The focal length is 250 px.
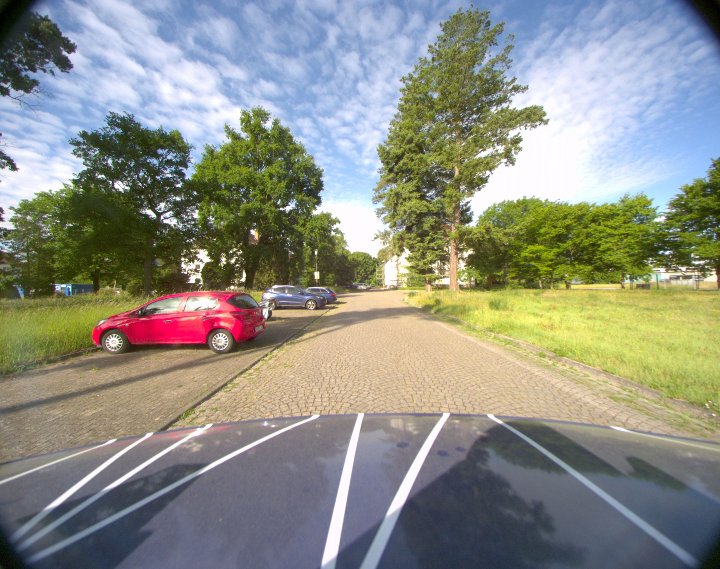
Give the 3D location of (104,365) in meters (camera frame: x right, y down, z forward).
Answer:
(-5.76, 1.75, 5.67)

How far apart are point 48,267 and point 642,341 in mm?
55879

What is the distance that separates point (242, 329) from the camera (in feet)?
20.1

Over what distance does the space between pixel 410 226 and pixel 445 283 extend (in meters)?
37.2

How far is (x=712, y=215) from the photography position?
18606 millimetres

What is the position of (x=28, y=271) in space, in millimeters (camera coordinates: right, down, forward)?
(-43867, -2132, 33334)

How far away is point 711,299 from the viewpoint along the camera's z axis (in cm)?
1582

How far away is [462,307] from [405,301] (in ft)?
36.7

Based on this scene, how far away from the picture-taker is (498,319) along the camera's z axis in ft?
28.2

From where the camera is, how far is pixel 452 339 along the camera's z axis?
7564mm

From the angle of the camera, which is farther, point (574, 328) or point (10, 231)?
point (10, 231)

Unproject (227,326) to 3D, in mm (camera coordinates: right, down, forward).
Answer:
(-3144, 923, 5931)

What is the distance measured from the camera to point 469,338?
315 inches

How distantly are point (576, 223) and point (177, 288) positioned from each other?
4951 centimetres

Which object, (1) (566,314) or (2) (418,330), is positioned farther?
(1) (566,314)

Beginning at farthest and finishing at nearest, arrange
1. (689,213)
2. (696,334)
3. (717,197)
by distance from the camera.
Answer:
(689,213), (717,197), (696,334)

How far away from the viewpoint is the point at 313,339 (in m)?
8.01

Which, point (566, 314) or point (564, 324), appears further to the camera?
point (566, 314)

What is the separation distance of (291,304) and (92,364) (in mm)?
10562

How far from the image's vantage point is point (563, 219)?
30.2 meters

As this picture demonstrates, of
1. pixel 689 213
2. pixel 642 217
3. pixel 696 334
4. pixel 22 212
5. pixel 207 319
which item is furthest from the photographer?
pixel 22 212

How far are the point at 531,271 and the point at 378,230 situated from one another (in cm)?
2543

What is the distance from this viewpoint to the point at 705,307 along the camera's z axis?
11.8 meters
